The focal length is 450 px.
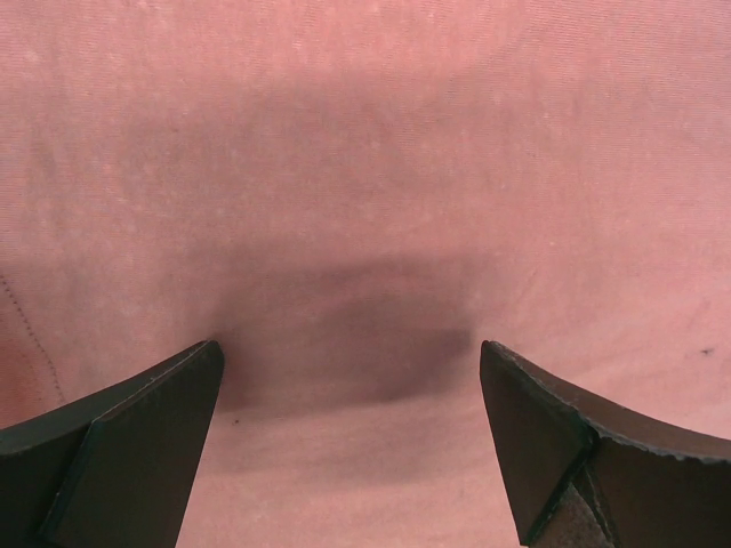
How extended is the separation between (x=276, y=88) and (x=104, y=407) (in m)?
0.093

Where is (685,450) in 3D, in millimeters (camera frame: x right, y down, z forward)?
(44, 24, 62)

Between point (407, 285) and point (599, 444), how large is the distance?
87 millimetres

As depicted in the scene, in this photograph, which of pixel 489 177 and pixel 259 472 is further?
pixel 259 472

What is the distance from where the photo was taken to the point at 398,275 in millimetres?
151

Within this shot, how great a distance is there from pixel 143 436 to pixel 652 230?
17.1 centimetres

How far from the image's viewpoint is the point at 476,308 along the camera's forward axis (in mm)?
159

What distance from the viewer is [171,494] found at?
111 millimetres

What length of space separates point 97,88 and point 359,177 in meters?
0.076

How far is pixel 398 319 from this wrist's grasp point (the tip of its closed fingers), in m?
0.021

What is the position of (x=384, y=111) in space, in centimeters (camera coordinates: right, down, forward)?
(0.3, -5.0, 13.3)

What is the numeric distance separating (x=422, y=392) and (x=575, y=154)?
0.099 meters

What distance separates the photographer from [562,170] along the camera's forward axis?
0.482 feet

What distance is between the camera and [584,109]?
14.1 cm

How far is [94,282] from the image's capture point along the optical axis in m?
0.137

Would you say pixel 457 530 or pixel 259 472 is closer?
pixel 259 472

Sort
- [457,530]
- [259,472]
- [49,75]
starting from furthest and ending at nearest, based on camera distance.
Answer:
1. [457,530]
2. [259,472]
3. [49,75]

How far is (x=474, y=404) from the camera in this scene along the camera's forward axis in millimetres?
172

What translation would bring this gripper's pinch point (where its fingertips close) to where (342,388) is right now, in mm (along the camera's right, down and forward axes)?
(-3, 16, 13)

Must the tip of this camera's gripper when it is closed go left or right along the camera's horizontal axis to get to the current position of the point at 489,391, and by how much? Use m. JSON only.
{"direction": "right", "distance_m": 0.044}

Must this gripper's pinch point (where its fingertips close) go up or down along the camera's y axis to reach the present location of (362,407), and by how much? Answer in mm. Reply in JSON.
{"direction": "down", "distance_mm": 24}

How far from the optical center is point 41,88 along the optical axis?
0.119m

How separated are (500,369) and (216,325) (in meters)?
0.091

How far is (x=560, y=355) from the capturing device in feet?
0.558

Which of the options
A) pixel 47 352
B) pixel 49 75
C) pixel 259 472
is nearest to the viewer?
pixel 49 75

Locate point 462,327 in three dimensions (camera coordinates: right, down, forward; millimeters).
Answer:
(32, 18, 160)
